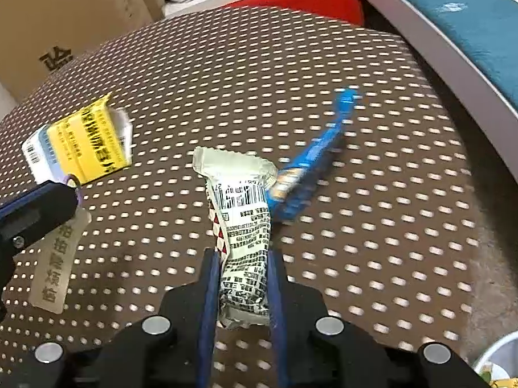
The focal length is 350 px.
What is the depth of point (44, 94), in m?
0.433
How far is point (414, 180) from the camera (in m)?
0.199
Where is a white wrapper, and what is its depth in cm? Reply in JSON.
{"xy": [239, 178], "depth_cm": 13.9}
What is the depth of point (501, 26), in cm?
66.7
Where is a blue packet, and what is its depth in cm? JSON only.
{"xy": [290, 194], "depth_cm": 21.8}
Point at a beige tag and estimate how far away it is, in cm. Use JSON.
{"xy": [58, 246], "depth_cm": 15.9}
